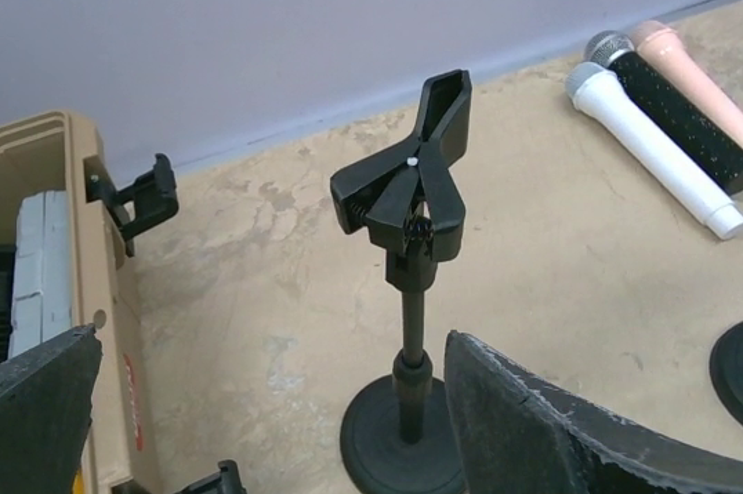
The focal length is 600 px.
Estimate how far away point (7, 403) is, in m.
0.10
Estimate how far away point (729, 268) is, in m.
0.52
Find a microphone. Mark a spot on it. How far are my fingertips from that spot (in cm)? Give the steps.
Where the fingertips would meet: at (272, 341), depth ≈ 14.8 cm
Microphone: at (594, 87), depth ≈ 61.6 cm
Ahead = object depth - fingertip depth = 61.6 - 14.8 = 46.8 cm
Right of the fingertips ≈ 31.1 cm
Down from the fingertips ≈ -18.8 cm
Total distance = √(ahead² + right² + down²) = √(46.8² + 31.1² + (-18.8)²) = 59.3 cm
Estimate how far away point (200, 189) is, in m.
0.66
